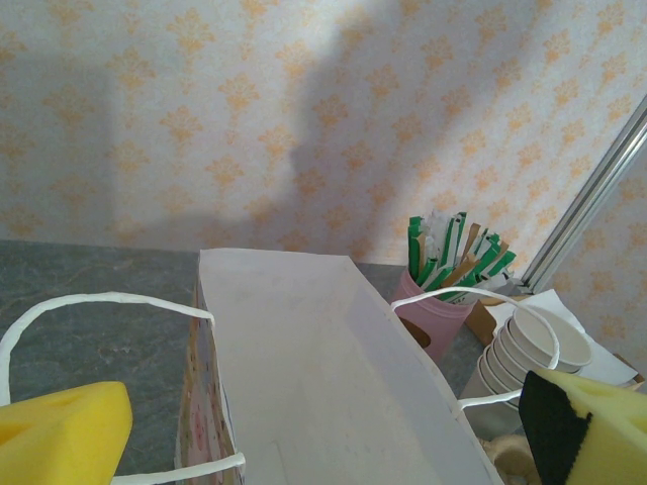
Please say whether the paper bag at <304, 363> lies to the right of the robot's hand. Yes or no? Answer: no
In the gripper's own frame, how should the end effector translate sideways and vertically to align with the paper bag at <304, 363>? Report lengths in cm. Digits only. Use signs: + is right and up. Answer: (-1.7, -18.8)
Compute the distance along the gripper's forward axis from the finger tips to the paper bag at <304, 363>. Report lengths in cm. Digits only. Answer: 21.3
